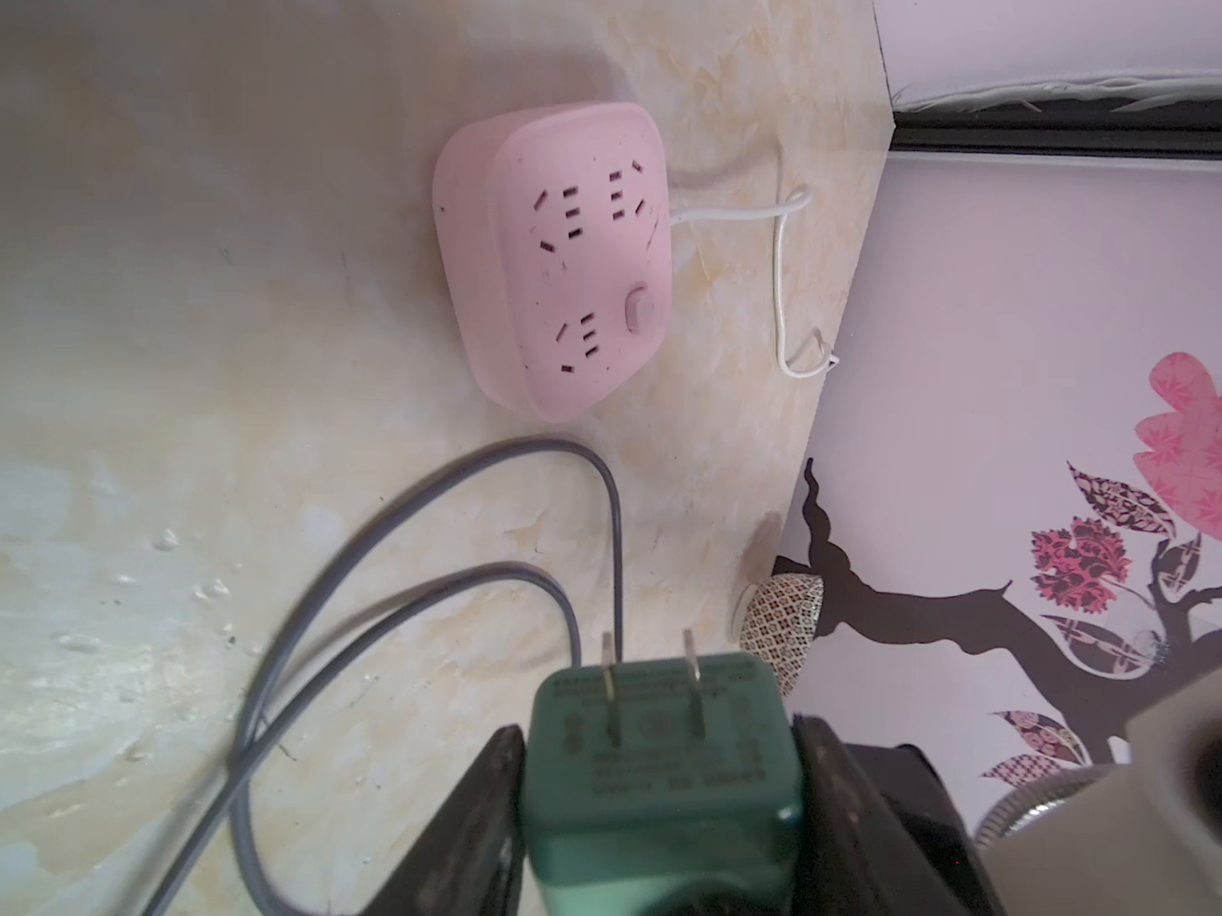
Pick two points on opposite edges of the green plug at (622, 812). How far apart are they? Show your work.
True size ≈ 3.8 cm
Edges: (522, 825), (801, 791)
Size in the image = √((801 − 522)² + (825 − 791)²) = 281 px
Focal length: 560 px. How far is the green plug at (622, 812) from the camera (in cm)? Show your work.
Depth = focal length × true size ÷ size in the image = 560 × 3.8 ÷ 281 = 7.6 cm
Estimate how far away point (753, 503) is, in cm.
51.5
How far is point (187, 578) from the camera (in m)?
0.147
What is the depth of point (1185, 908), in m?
0.110
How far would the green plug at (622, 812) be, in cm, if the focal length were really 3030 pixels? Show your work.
Depth = focal length × true size ÷ size in the image = 3030 × 3.8 ÷ 281 = 41.0 cm
